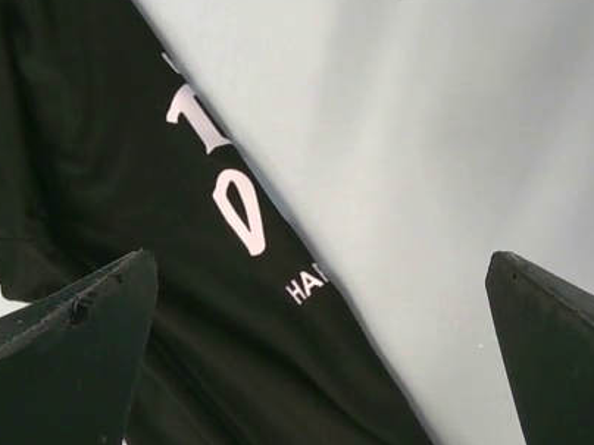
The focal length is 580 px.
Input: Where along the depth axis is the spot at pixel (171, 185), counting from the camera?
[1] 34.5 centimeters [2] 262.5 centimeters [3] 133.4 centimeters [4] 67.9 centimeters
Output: 1
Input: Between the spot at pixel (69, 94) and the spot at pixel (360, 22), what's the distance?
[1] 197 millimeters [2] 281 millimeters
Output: 1
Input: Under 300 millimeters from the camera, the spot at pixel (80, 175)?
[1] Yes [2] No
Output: 2
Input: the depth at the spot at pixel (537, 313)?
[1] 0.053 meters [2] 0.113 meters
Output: 2
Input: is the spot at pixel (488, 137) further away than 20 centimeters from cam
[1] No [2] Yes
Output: 2
